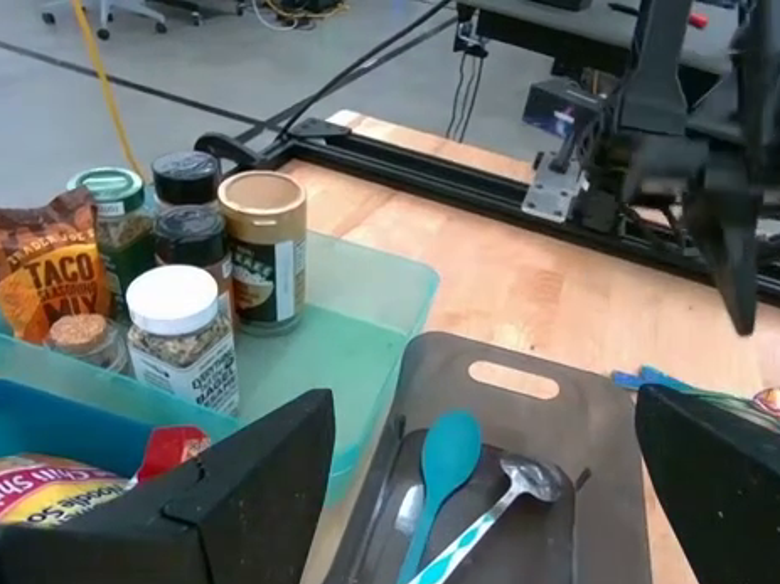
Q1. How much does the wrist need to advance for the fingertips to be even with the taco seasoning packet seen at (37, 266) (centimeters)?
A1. 20.8 cm.

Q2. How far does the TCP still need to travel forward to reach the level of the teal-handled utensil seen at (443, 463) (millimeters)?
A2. 195 mm.

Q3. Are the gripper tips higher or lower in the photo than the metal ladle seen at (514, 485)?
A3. Higher.

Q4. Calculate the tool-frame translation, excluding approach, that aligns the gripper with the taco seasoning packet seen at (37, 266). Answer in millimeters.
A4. 240 mm to the left, 29 mm down.

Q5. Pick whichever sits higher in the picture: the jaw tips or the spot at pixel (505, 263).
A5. The spot at pixel (505, 263).

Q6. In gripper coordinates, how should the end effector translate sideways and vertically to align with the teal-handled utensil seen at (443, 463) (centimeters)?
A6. 0.2 cm to the left, 15.4 cm down.

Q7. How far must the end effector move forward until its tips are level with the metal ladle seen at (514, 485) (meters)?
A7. 0.185 m.

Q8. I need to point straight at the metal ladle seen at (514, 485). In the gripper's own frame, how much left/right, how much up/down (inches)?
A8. 1.6 in to the right, 6.4 in down.

